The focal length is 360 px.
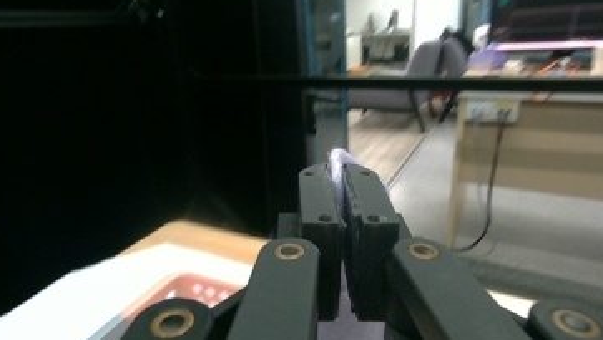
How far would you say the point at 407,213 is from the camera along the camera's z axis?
1836mm

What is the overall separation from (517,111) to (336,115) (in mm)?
861

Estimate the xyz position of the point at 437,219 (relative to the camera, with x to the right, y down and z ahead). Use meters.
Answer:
(0.667, 0.244, 1.752)

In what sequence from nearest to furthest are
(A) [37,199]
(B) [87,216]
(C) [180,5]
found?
(A) [37,199]
(B) [87,216]
(C) [180,5]

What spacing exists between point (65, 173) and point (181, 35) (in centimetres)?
61.3

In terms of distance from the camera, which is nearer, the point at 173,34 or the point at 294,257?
the point at 294,257

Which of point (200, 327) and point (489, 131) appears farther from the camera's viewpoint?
point (489, 131)

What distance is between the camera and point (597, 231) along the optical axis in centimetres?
160.5

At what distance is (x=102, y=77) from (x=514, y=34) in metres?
1.766

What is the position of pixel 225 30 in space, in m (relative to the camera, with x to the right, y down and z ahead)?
(-0.271, -0.496, 1.294)

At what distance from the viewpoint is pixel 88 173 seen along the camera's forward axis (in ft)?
3.776

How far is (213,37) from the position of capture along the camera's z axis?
51.83 inches

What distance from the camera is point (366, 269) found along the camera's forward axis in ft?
0.263

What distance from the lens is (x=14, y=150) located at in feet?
3.096

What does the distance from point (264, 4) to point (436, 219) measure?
1238mm

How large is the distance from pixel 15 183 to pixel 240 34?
0.813 metres

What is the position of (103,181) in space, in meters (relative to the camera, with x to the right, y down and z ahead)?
(-0.656, 0.039, 1.204)

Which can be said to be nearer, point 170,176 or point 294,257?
point 294,257

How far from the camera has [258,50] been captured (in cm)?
129.2

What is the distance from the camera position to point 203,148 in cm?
150.8

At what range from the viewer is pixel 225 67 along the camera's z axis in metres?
1.350

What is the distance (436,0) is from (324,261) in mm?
4852

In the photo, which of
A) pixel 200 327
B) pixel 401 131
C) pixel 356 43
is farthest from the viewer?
pixel 356 43
